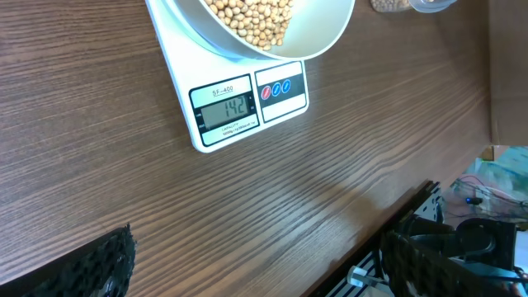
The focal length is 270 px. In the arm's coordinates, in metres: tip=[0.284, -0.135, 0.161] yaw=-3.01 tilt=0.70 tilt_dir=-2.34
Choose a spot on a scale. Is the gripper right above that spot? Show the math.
Scale: at (241, 93)
Going straight down, the gripper lands at: (156, 177)
Gap right in the picture: about 0.076 m
Gap up in the picture: about 0.080 m
Picture right, in the arm's axes = (cos(yaw), sin(yaw)) = (cos(-3.01), sin(-3.01)) = (-0.991, -0.131)
Picture up, in the arm's axes = (-sin(yaw), cos(yaw)) = (0.131, -0.991)
Move = gap right * picture right + gap up * picture up = 0.076 * (-0.991, -0.131) + 0.080 * (0.131, -0.991) = (-0.065, -0.089) m
Goal = tip + move = (0.284, -0.135) + (-0.065, -0.089) = (0.219, -0.224) m
Length of the move = sqrt((-0.065)^2 + (-0.089)^2) = 0.110 m
Lined up (within 0.02 m)? 0.110 >= 0.02, so no
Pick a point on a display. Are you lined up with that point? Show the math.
Display: at (226, 110)
Going straight down, the gripper lands at: (156, 177)
Gap right in the picture: about 0.062 m
Gap up in the picture: about 0.062 m
Picture right, in the arm's axes = (cos(yaw), sin(yaw)) = (cos(-3.01), sin(-3.01)) = (-0.991, -0.131)
Picture up, in the arm's axes = (-sin(yaw), cos(yaw)) = (0.131, -0.991)
Move = gap right * picture right + gap up * picture up = 0.062 * (-0.991, -0.131) + 0.062 * (0.131, -0.991) = (-0.053, -0.070) m
Goal = tip + move = (0.284, -0.135) + (-0.053, -0.070) = (0.231, -0.205) m
Length of the move = sqrt((-0.053)^2 + (-0.070)^2) = 0.088 m
Lined up (within 0.02 m)? 0.088 >= 0.02, so no
